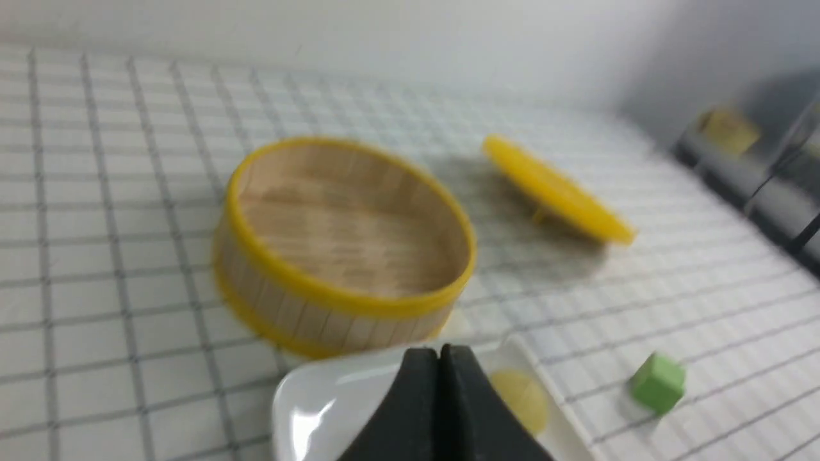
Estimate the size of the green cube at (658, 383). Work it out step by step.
True size: about 4.9 cm
Edges: (645, 405), (673, 361)
Size in pixels = sqrt((673 - 645)^2 + (405 - 361)^2) = 52 px
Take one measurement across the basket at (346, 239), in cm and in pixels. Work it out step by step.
True size: about 20.0 cm
Edges: (221, 218), (463, 287)
Size in pixels = sqrt((463 - 221)^2 + (287 - 218)^2) = 252 px
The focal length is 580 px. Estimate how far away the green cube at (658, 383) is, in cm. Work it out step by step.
Depth = focal length * true size / size in pixels = 580 * 4.9 / 52 = 54.7 cm
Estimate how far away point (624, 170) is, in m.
1.052
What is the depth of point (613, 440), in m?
0.514
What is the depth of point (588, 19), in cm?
104.8
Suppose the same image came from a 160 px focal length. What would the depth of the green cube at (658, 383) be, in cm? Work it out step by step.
Depth = focal length * true size / size in pixels = 160 * 4.9 / 52 = 15.1 cm
